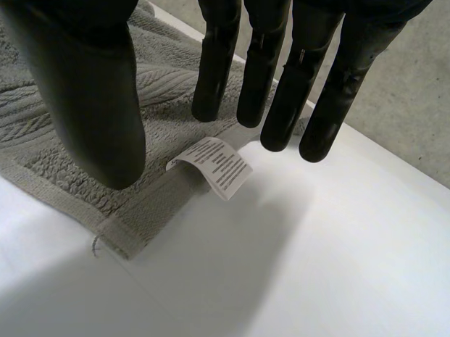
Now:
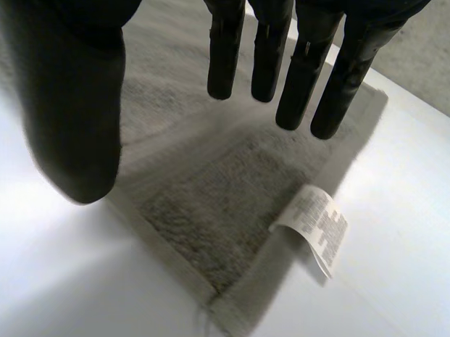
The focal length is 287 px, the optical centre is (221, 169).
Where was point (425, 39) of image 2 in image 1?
[372, 83]
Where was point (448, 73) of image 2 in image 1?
[397, 116]
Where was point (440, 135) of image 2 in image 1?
[401, 180]
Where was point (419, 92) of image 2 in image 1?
[372, 134]
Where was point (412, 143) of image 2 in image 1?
[381, 194]
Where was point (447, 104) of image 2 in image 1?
[399, 147]
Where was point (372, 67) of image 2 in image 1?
hidden
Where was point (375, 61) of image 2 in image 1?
hidden
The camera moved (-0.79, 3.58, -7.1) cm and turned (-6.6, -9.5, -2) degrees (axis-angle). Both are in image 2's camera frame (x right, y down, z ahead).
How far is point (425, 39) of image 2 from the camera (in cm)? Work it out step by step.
Same point in image 1: (372, 83)
Lens distortion: small
With the camera's turn undone = (372, 83) rotated by (6.6, 9.5, 2) degrees = (452, 40)
Disparity in x = 452 - 425 = 27 px
Pixels from centre = 452 - 221 = 231 px
Depth = (focal length * move right - pixels from centre * move ahead) / disparity = (287 * (-0.79) - 231 * (-7.1)) / 27 = (-226.73 - (-1640.1)) / 27 = 1413.37 / 27 = 52.3 cm
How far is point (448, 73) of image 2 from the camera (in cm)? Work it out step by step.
Same point in image 1: (397, 116)
Lens distortion: small
With the camera's turn undone = (397, 116) rotated by (6.6, 9.5, 2) degrees = (480, 79)
Disparity in x = 480 - 448 = 32 px
Pixels from centre = 480 - 221 = 259 px
Depth = (focal length * move right - pixels from centre * move ahead) / disparity = (287 * (-0.79) - 259 * (-7.1)) / 32 = (-226.73 - (-1838.9)) / 32 = 1612.17 / 32 = 50.4 cm
